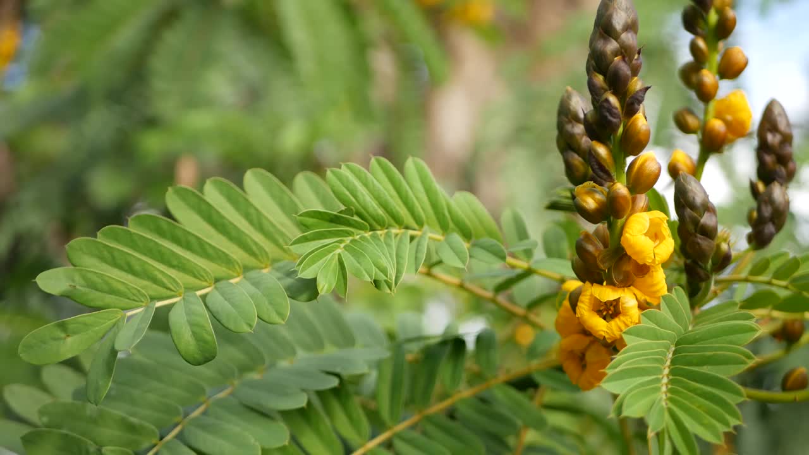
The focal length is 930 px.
1. For my lab report, what is the width of the yellow flower seen at [607, 310]?
2.8 cm
